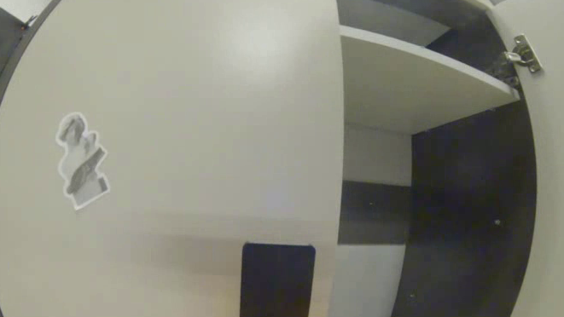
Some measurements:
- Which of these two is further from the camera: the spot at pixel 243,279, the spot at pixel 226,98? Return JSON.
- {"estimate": "spot at pixel 226,98"}
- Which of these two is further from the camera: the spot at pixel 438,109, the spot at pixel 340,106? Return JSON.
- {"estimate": "spot at pixel 438,109"}
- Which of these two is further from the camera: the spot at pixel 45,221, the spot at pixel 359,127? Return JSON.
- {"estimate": "spot at pixel 359,127"}
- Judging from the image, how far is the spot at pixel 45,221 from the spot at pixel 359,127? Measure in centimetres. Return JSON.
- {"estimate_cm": 46.5}
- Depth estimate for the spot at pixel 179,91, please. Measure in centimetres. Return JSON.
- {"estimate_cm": 14.5}
